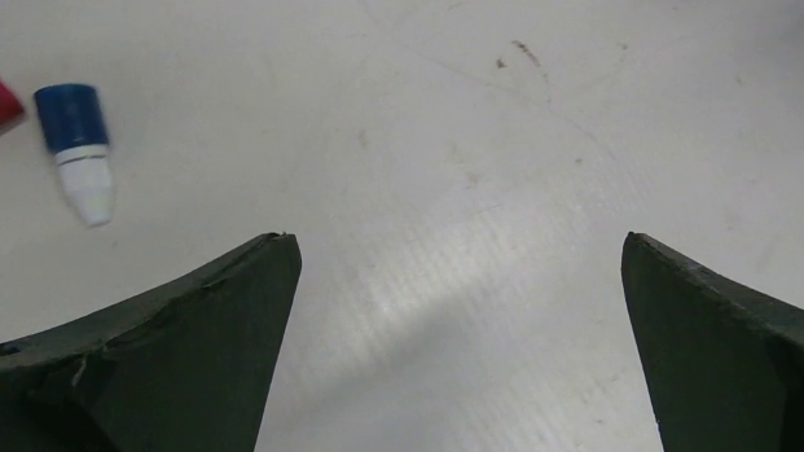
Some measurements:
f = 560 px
Q1. Compared with the jaws, is the blue-capped marker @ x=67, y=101 on the left or the right?
A1. Left, judging by the image.

Q2. Tell me whether the jaws would still fall short of the blue-capped marker once pushed 0.1m along their axis. Return a boolean.
A2. false

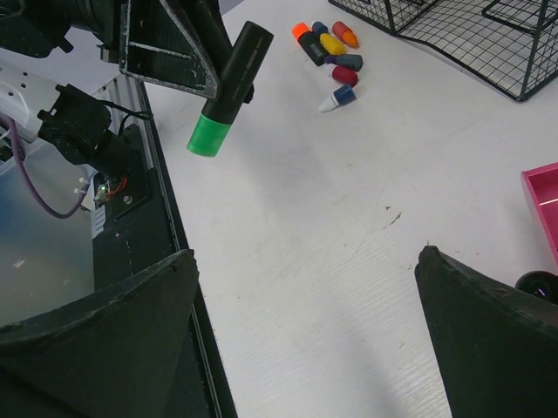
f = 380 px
Q3. Compared with the jaws, is the teal cap on the left or the right?
A3. Left, judging by the image.

Q4. Tell me whether the jaws would still fall short of the teal cap once pushed 0.1m along their axis. Return a boolean.
A4. true

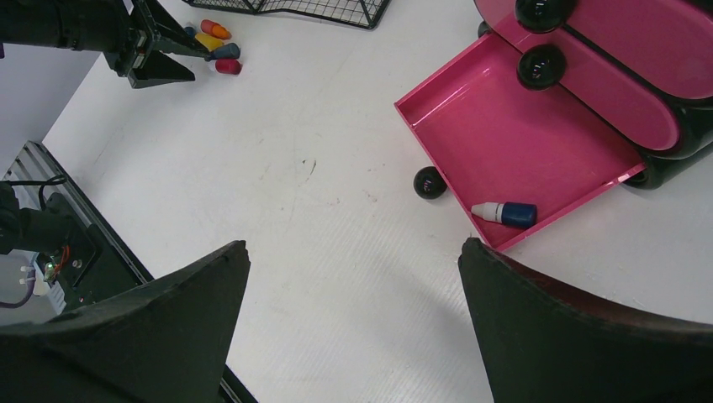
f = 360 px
Q5. Compared with the jaws, is the round black knob @ x=543, y=63 on the left or the right?
A5. Right, judging by the image.

Q6. Tell me whether the jaws would still fall short of the shallow glossy pink plastic drawer @ x=520, y=147 once pushed 0.077m along their axis. Return a boolean.
A6. true

